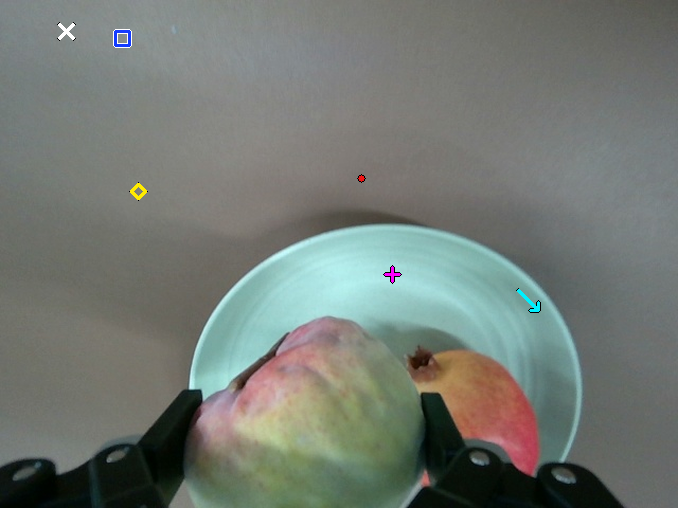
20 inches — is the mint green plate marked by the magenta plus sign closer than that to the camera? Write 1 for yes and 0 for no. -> 1
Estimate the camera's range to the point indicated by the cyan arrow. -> 8.9 inches
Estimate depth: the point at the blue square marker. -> 8.3 inches
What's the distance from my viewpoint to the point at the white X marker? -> 8.4 inches
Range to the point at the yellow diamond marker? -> 9.3 inches
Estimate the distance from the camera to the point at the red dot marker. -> 9.0 inches
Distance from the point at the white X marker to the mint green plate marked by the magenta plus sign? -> 8.5 inches
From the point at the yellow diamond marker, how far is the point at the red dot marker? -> 5.0 inches
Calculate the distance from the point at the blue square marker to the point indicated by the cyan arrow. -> 10.5 inches
